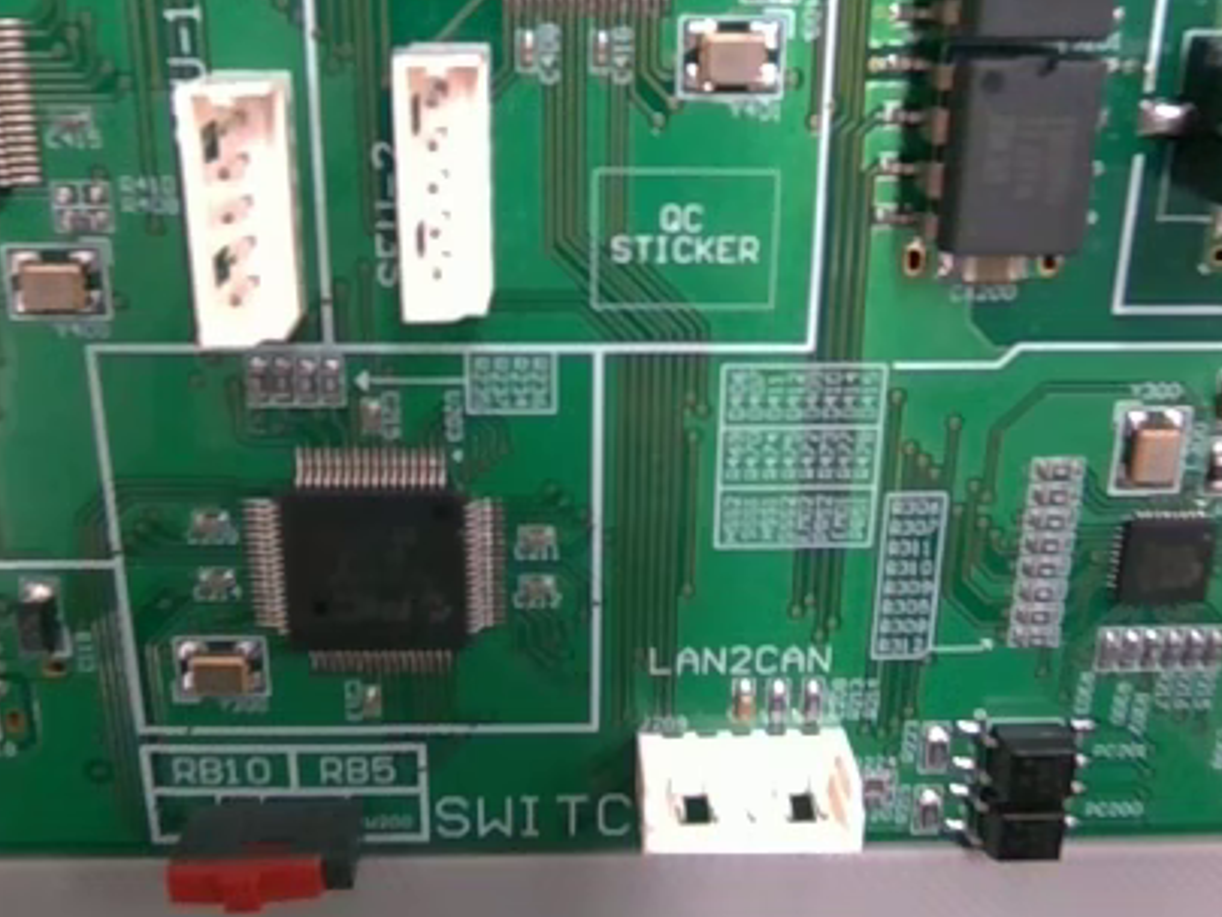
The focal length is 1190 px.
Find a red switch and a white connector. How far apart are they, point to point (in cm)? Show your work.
Red switch: pixel (252, 876), depth ≈ 6.4 cm
White connector: pixel (754, 797), depth ≈ 6.7 cm
Offset in the image plane ≈ 2.8 cm
Depth offset = 6.7 - 6.4 = 0.3 cm
Total distance = sqrt(offset in the image plane^2 + depth offset^2) = sqrt(2.8^2 + 0.3^2) = 2.8 cm
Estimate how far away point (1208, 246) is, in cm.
6.1
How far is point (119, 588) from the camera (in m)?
0.065
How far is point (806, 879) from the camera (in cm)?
7.3
